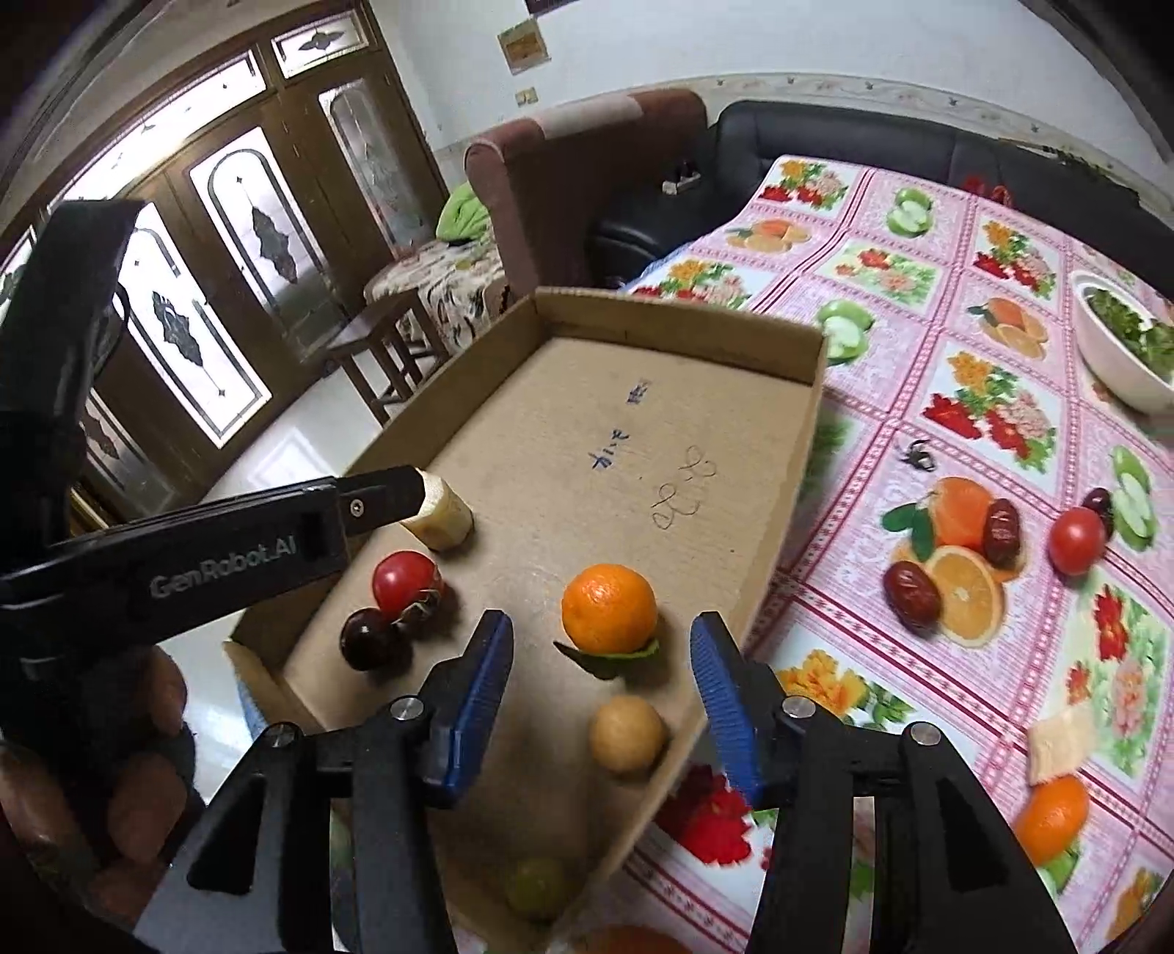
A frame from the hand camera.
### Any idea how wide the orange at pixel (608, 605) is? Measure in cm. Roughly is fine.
I'd say 3cm.

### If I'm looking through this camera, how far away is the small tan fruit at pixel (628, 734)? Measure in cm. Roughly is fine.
Close to 13cm.

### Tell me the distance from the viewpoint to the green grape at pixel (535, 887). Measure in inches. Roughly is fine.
Maybe 4in.

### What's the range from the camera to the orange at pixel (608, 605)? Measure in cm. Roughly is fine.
About 15cm.

